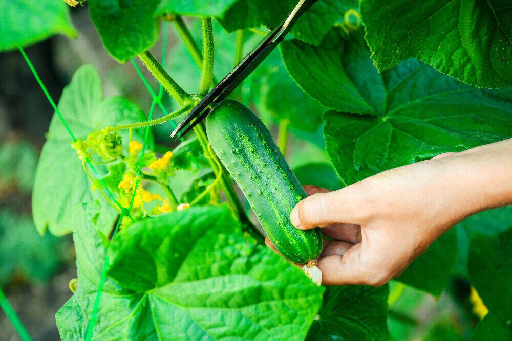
If I'm looking through this camera, how far away is the large cucumber leaf near (64, 159)?
56.1 cm.
hey which is further back, the spot at pixel (390, 28) or the spot at pixel (331, 89)
The spot at pixel (331, 89).
Estimate the distance between the camera and the small unripe cucumber near (261, 178).
40.7 cm.
distance camera the spot at pixel (471, 106)
47.9 cm.
